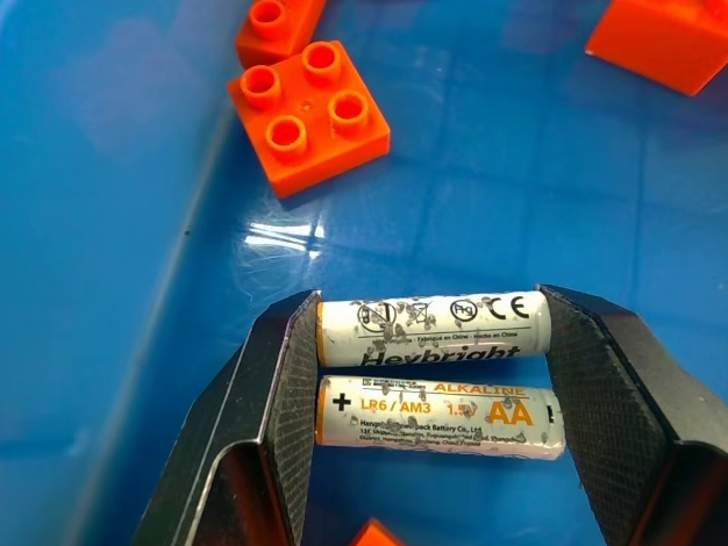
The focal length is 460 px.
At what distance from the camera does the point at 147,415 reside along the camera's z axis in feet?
0.314

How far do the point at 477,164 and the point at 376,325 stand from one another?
51 mm

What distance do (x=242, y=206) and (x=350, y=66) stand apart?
1.73 inches

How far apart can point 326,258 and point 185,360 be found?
3.9 centimetres

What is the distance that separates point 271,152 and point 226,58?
3.5 centimetres

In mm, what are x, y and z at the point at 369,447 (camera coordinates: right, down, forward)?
(1, 36, 95)

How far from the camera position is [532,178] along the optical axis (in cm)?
11.7

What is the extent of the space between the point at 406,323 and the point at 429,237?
0.025 meters

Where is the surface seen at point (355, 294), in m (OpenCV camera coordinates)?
(-0.002, 0.005, 0.108)

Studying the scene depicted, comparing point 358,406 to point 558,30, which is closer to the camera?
point 358,406

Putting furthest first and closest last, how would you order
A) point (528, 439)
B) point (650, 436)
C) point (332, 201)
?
point (332, 201) > point (528, 439) > point (650, 436)

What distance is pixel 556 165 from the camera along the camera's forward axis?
11.8 cm

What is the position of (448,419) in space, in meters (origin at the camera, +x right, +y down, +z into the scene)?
(0.017, 0.029, 0.092)

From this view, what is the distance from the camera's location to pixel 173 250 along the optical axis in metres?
0.105

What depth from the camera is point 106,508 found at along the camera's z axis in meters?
0.090

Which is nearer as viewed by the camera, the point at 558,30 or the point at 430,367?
the point at 430,367

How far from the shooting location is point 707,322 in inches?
4.17

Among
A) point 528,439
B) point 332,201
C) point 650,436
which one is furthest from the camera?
point 332,201

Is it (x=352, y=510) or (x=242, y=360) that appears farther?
(x=352, y=510)

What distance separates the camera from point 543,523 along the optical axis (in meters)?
0.095

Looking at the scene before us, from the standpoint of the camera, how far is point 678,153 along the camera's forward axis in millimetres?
119

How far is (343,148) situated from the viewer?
10.9cm

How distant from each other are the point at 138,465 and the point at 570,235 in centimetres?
11.0
